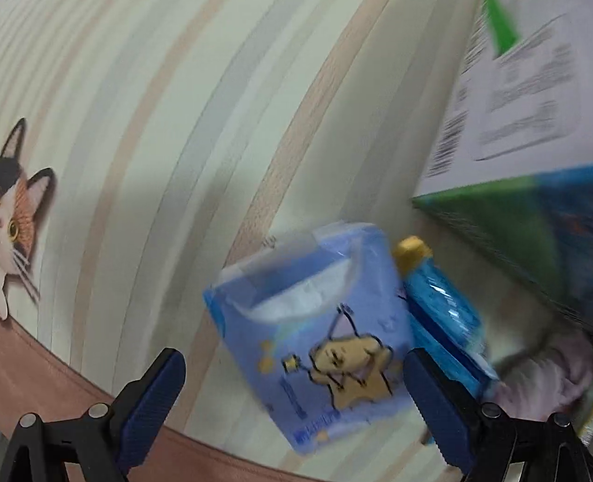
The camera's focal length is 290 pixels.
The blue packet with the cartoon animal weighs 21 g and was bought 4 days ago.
- What distance is there between the spot at x=142, y=106 and pixel x=143, y=132? Report lengths in centimeters.
= 1.5
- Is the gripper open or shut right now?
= Open.
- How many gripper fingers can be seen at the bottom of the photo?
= Two.
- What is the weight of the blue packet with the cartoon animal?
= The blue packet with the cartoon animal weighs 21 g.
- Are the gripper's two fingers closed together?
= No, they're apart.
